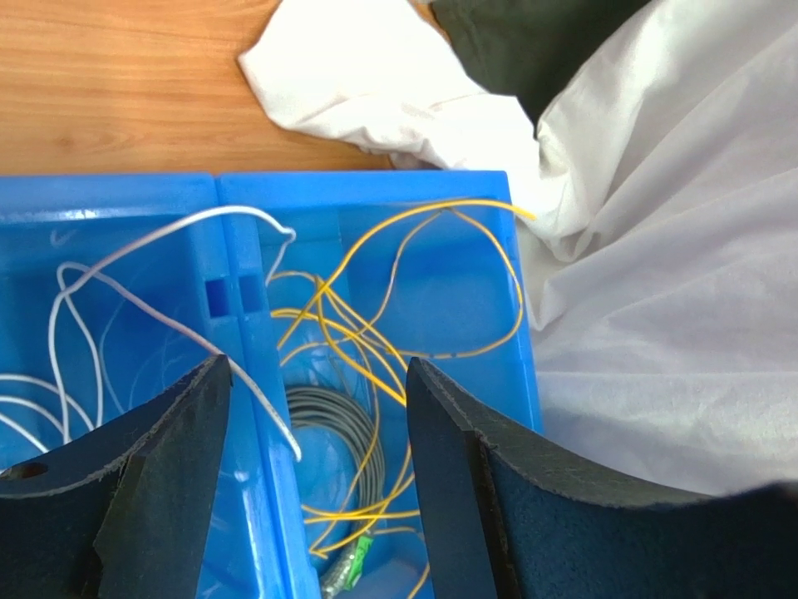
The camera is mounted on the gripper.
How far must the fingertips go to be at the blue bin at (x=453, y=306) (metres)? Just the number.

0.145

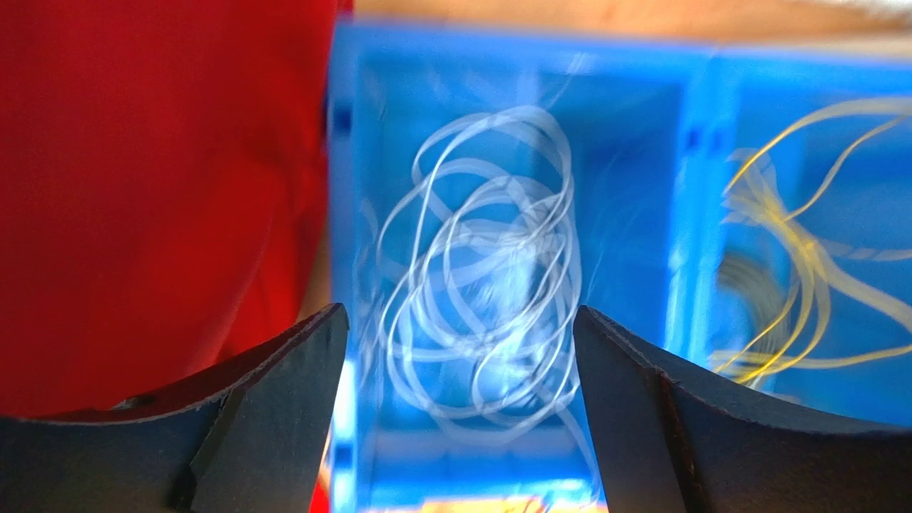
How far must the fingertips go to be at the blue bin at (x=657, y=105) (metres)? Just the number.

0.140

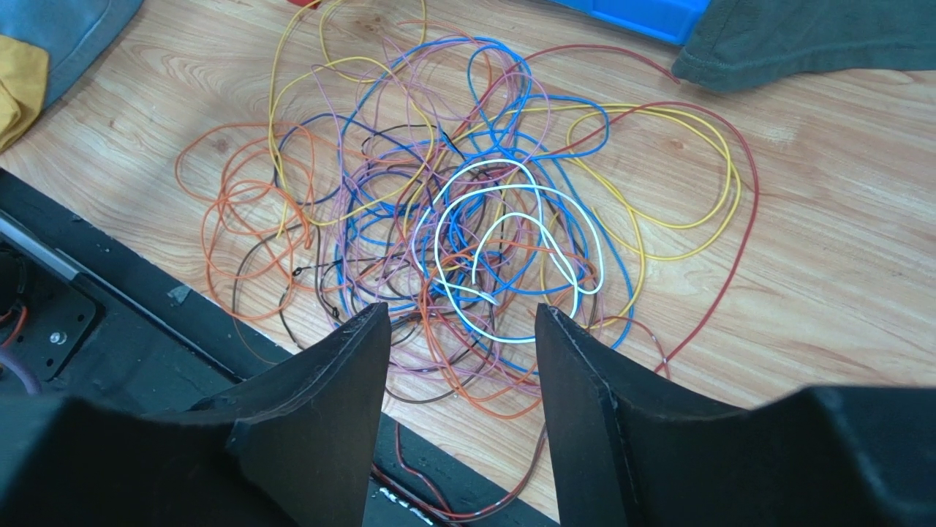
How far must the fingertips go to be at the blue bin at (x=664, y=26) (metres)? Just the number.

0.288

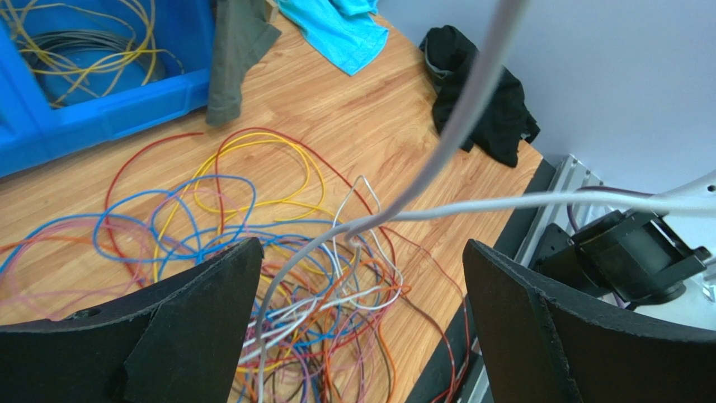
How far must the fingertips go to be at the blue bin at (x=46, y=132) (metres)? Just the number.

0.248

